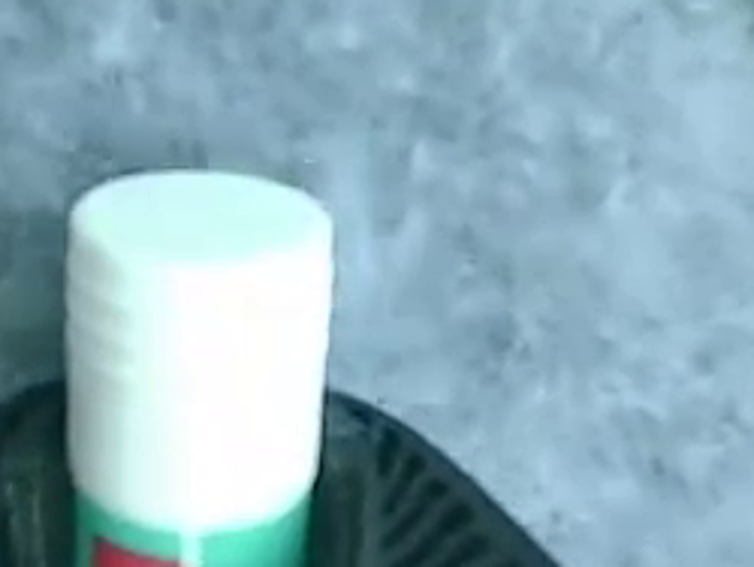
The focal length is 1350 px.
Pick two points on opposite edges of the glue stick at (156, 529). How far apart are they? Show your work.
True span ≈ 1.9 cm
Edge pixels: (76, 529), (306, 529)
Span in the image = 306 − 76 = 230 px
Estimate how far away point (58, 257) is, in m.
0.123
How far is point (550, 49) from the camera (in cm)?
11.7
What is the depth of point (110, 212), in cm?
10.7
